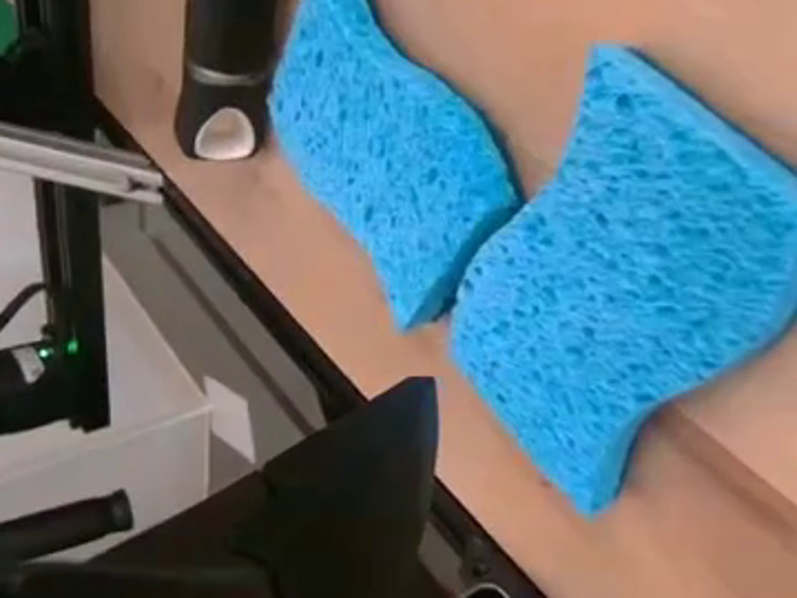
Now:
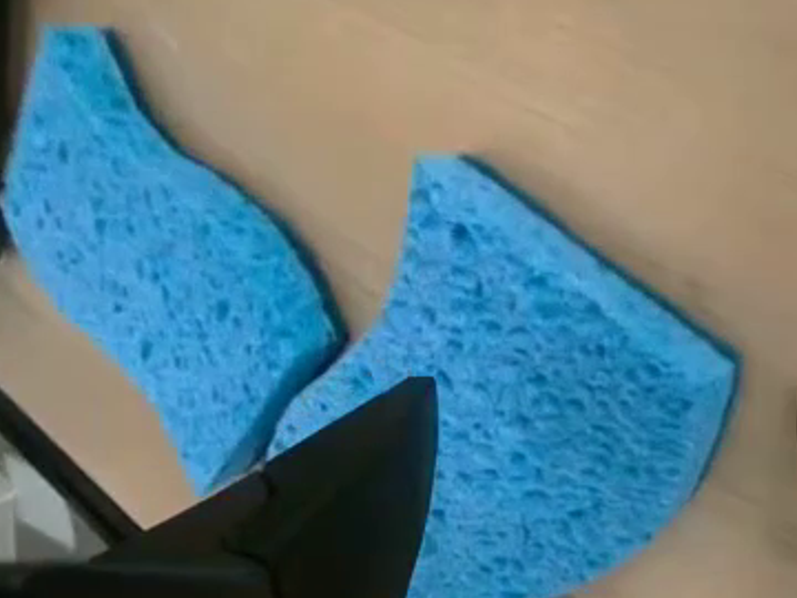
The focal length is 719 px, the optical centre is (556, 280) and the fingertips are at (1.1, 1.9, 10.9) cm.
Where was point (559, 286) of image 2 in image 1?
[696, 138]
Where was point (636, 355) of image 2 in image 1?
[752, 188]
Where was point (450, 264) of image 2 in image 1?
[613, 126]
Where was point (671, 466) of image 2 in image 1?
[774, 278]
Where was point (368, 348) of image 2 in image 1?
[544, 198]
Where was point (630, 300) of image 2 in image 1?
[752, 153]
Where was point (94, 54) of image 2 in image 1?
out of view
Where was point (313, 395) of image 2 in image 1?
[498, 240]
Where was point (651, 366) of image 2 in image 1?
[763, 197]
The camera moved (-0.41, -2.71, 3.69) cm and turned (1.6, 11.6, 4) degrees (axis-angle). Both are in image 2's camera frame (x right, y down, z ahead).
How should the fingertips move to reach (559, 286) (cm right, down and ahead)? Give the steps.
Same point in image 1: (696, 138)
Lens distortion: small
With the camera's turn undone = (696, 138) rotated by (-1.6, -11.6, -4) degrees = (539, 157)
Shift in y = 157 - 286 = -129 px
Pixels from centre = 157 - 280 = -123 px
Depth = (focal length · move down - pixels from centre · move ahead) / shift = (719 · (-2.71) - (-123) · 3.69) / (-129) = (-1948.49 - (-453.87)) / (-129) = -1494.62 / (-129) = 11.6 cm
Right of the camera = (x - centre x) · depth / focal length = (559 - 556) · 11.6 / 719 = 0.0 cm
Down from the camera = (y - centre y) · depth / focal length = (286 - 280) · 11.6 / 719 = 0.1 cm
From the fingertips = (right, down, depth) - fingertips = (0.0, 0.1, 11.6) - (1.1, 1.9, 10.9) = (-1.1, -1.8, 0.7) cm
Would closing now pinch that exact spot? maybe
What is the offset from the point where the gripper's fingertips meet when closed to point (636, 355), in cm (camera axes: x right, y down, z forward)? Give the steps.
Same point in image 1: (752, 188)
Lens distortion: small
With the camera's turn undone = (752, 188) rotated by (-1.6, -11.6, -4) degrees = (596, 203)
Shift in y = 203 - 355 = -152 px
Pixels from centre = 203 - 280 = -77 px
Depth = (focal length · move down - pixels from centre · move ahead) / shift = (719 · (-2.71) - (-77) · 3.69) / (-152) = (-1948.49 - (-284.13)) / (-152) = -1664.36 / (-152) = 10.9 cm
Right of the camera = (x - centre x) · depth / focal length = (636 - 556) · 10.9 / 719 = 1.2 cm
Down from the camera = (y - centre y) · depth / focal length = (355 - 280) · 10.9 / 719 = 1.1 cm
From the fingertips = (right, down, depth) - fingertips = (1.2, 1.1, 10.9) - (1.1, 1.9, 10.9) = (0.1, -0.8, 0.0) cm
Would closing now pinch that exact spot? yes
